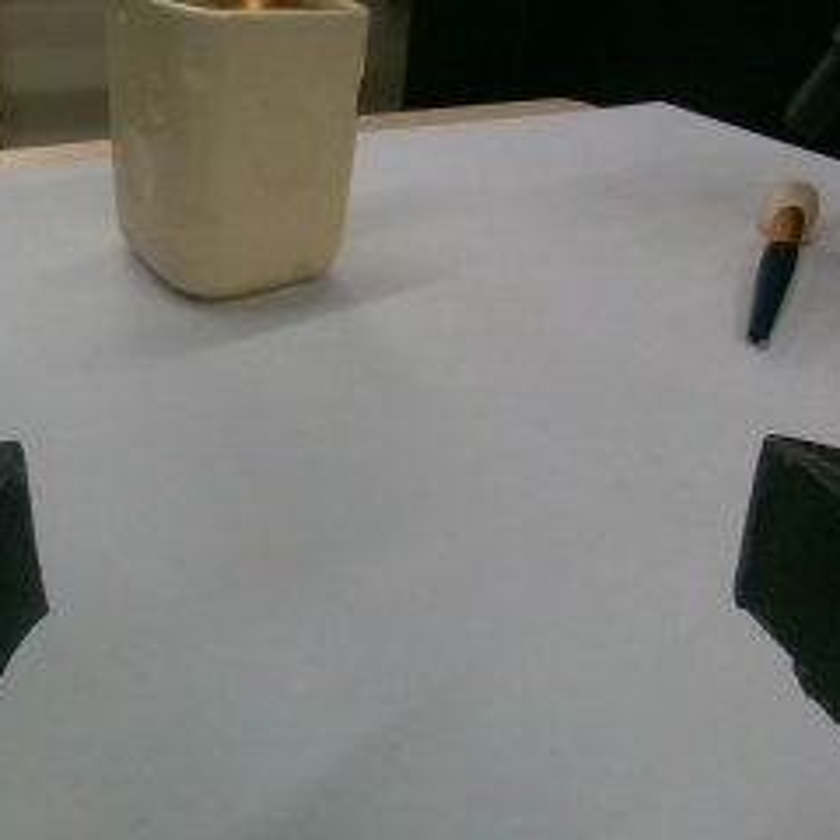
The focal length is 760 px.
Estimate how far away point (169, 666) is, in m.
0.174
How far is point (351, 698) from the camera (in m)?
0.172
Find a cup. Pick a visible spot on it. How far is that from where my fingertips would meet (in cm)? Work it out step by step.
Where the fingertips would meet: pixel (377, 470), depth ~ 11.4 cm
Cup: pixel (236, 141), depth ~ 27.0 cm
Ahead = object depth - fingertip depth = 27.0 - 11.4 = 15.6 cm
Right of the fingertips ~ -3.7 cm
Down from the fingertips ~ -10.7 cm
Total distance = sqrt(ahead**2 + right**2 + down**2) = sqrt(15.6**2 + (-3.7)**2 + (-10.7)**2) = 19.3 cm
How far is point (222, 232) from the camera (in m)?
0.290
